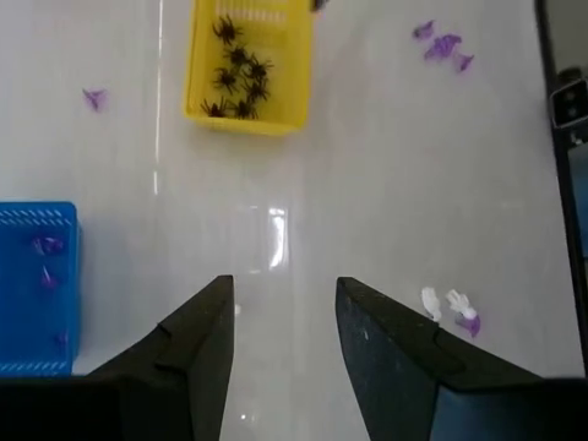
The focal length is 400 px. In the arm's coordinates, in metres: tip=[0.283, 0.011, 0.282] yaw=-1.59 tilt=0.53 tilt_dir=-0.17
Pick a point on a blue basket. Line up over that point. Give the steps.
Blue basket: at (0, 317)
Spot straight below the gripper: (238, 293)
Offset right in the image ≈ -0.221 m
Offset up in the image ≈ -0.021 m
Image right, in the arm's axes = (cos(yaw), sin(yaw)) = (cos(-1.59), sin(-1.59)) = (-0.019, -1.000)
Image up, in the arm's axes = (-sin(yaw), cos(yaw)) = (1.000, -0.019)
Move = offset right * image right + offset up * image up = -0.221 * (-0.019, -1.000) + (-0.021) * (1.000, -0.019) = (-0.017, 0.221) m
Target = tip + move = (0.283, 0.011) + (-0.017, 0.221) = (0.266, 0.232) m
Distance to move = sqrt((-0.017)^2 + 0.221^2) = 0.222 m
Lined up already (within 0.02 m)? 0.222 >= 0.02, so no
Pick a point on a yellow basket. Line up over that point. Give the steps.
Yellow basket: at (273, 22)
Spot straight below the gripper: (238, 293)
Offset right in the image ≈ 0.036 m
Offset up in the image ≈ 0.284 m
Image right, in the arm's axes = (cos(yaw), sin(yaw)) = (cos(-1.59), sin(-1.59)) = (-0.019, -1.000)
Image up, in the arm's axes = (-sin(yaw), cos(yaw)) = (1.000, -0.019)
Move = offset right * image right + offset up * image up = 0.036 * (-0.019, -1.000) + 0.284 * (1.000, -0.019) = (0.283, -0.041) m
Target = tip + move = (0.283, 0.011) + (0.283, -0.041) = (0.566, -0.030) m
Distance to move = sqrt(0.283^2 + (-0.041)^2) = 0.286 m
Lined up already (within 0.02 m)? 0.286 >= 0.02, so no
